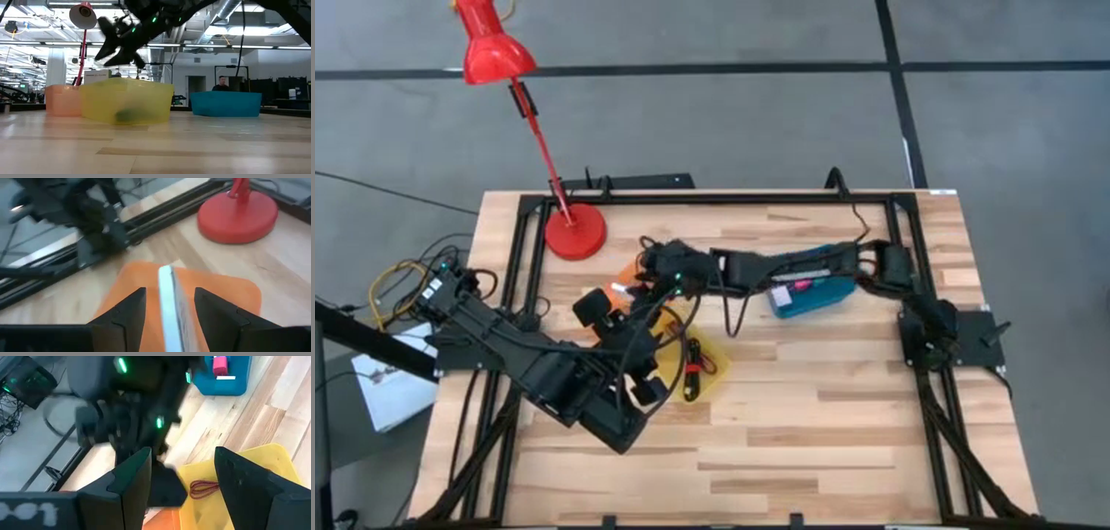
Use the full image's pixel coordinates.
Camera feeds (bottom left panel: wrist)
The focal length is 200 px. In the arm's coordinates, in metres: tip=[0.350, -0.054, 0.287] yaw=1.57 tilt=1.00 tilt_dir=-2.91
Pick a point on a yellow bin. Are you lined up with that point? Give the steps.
Yellow bin: pixel (274, 459)
Spot straight below the gripper: (233, 525)
Gap right in the image ~ 0.093 m
Gap up in the image ~ 0.101 m
Image right, in the arm's axes = (cos(yaw), sin(yaw)) = (cos(1.57), sin(1.57)) = (0.001, 1.000)
Image up, in the arm's axes = (-sin(yaw), cos(yaw)) = (-1.000, 0.001)
Move = gap right * image right + gap up * image up = 0.093 * (0.001, 1.000) + 0.101 * (-1.000, 0.001) = (-0.101, 0.093) m
Target = tip + move = (0.350, -0.054) + (-0.101, 0.093) = (0.249, 0.039) m
Distance to move = sqrt((-0.101)**2 + 0.093**2) = 0.137 m
Lined up (within 0.02 m)? 0.137 >= 0.02, so no
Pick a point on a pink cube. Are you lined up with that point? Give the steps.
Pink cube: pixel (220, 365)
Spot straight below the gripper: (233, 525)
Gap right in the image ~ 0.038 m, after correcting for the viewing angle (in raw pixels, the point is left of the landing spot)
Gap up in the image ~ 0.345 m
Image right, in the arm's axes = (cos(yaw), sin(yaw)) = (cos(1.57), sin(1.57)) = (0.001, 1.000)
Image up, in the arm's axes = (-sin(yaw), cos(yaw)) = (-1.000, 0.001)
Move = gap right * image right + gap up * image up = 0.038 * (0.001, 1.000) + 0.345 * (-1.000, 0.001) = (-0.345, 0.038) m
Target = tip + move = (0.350, -0.054) + (-0.345, 0.038) = (0.005, -0.016) m
Distance to move = sqrt((-0.345)**2 + 0.038**2) = 0.347 m
Lined up (within 0.02 m)? 0.347 >= 0.02, so no
